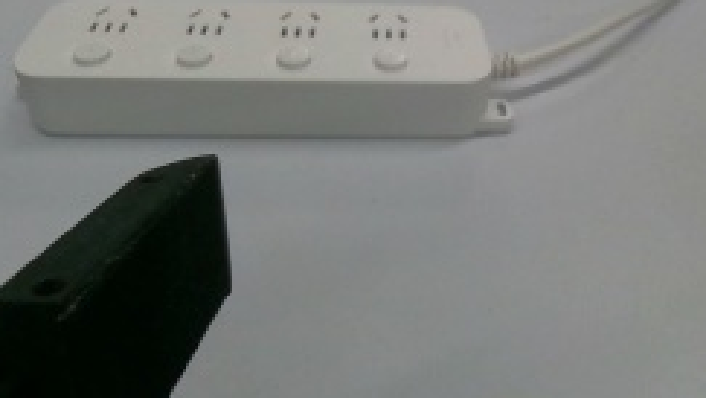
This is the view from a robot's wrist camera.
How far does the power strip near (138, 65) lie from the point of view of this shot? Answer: 0.262 meters
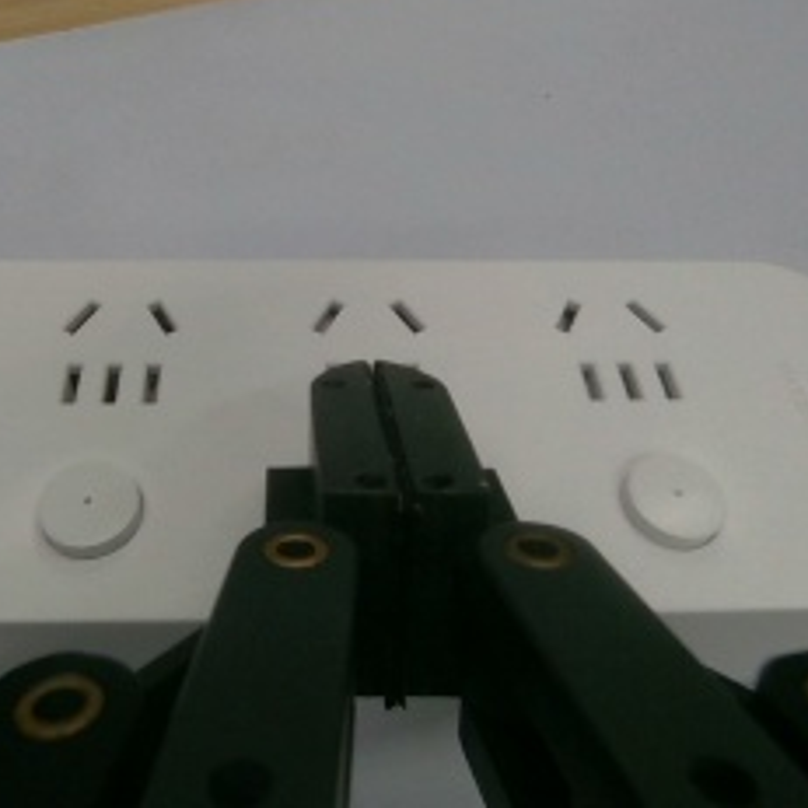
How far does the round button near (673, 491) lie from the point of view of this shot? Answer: 0.109 meters
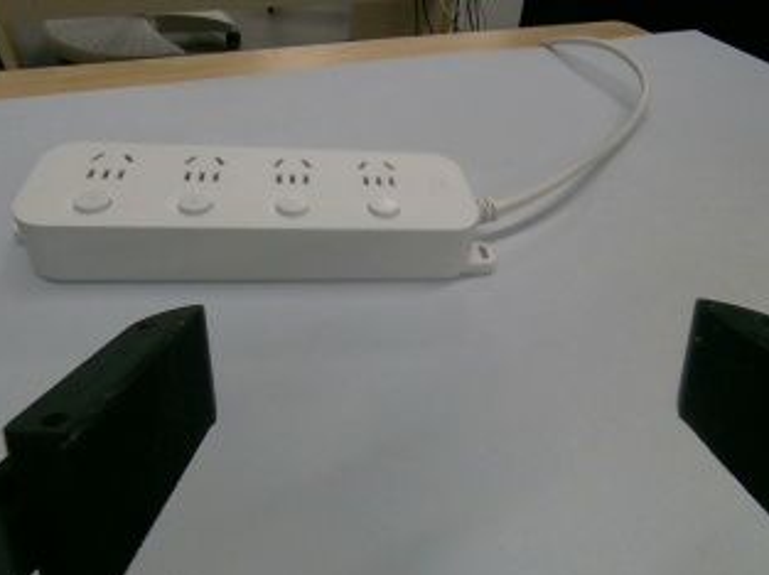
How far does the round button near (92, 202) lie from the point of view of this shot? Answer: 0.222 meters
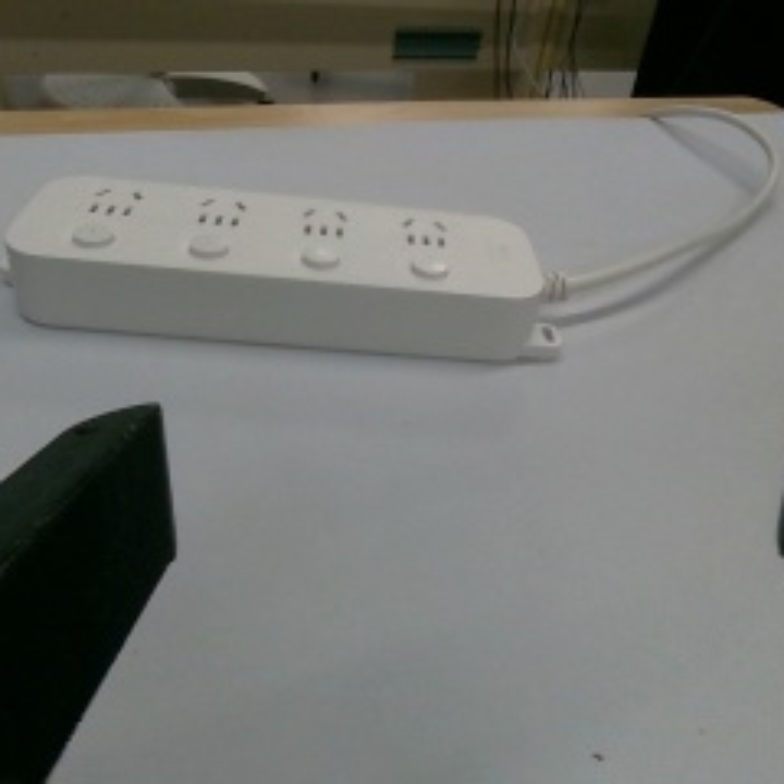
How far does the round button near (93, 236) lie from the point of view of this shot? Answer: 0.257 meters
